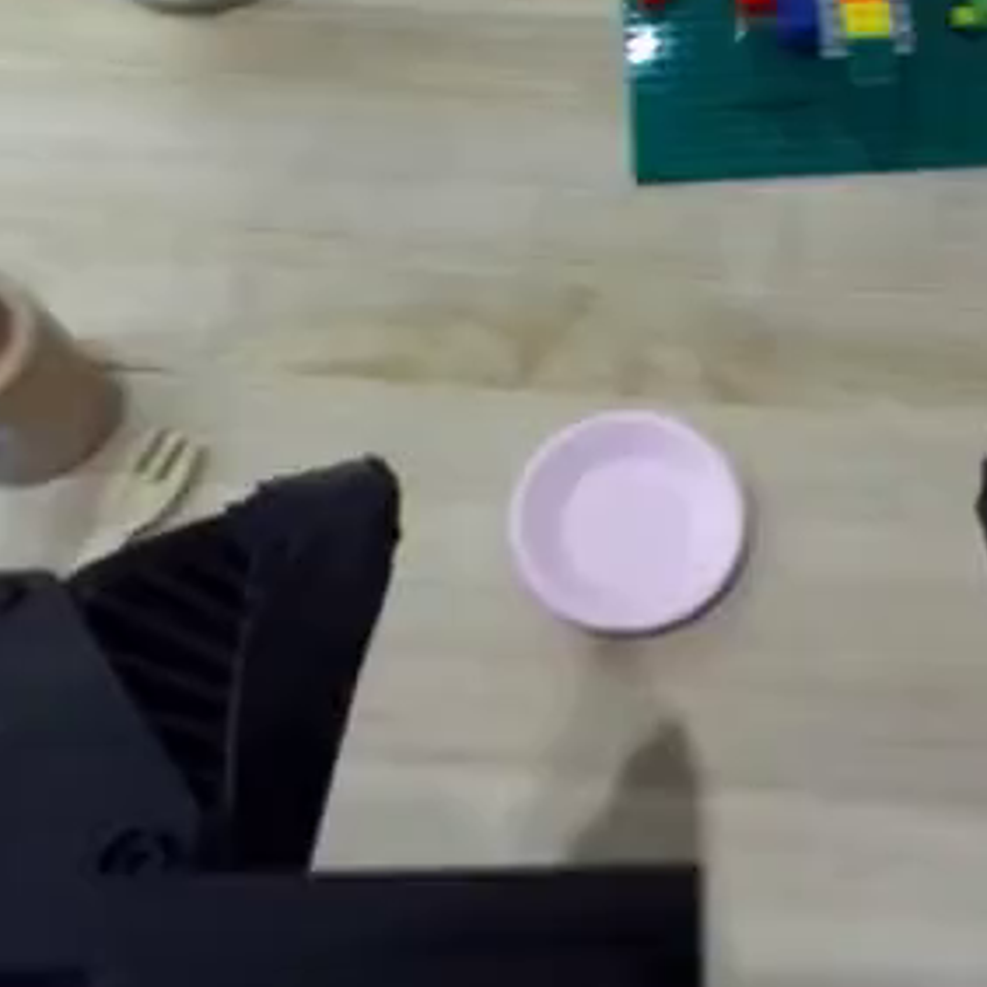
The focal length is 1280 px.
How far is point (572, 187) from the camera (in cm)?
50.8
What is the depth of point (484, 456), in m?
0.456
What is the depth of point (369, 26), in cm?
55.0
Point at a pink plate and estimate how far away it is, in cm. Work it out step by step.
Pixel: (628, 519)
Edge pixels: (509, 523), (750, 523)
Apparent span = 750 - 509 = 241 px
True span ≈ 8.2 cm
Depth = focal length × true span / apparent span = 1280 × 8.2 / 241 = 43.6 cm
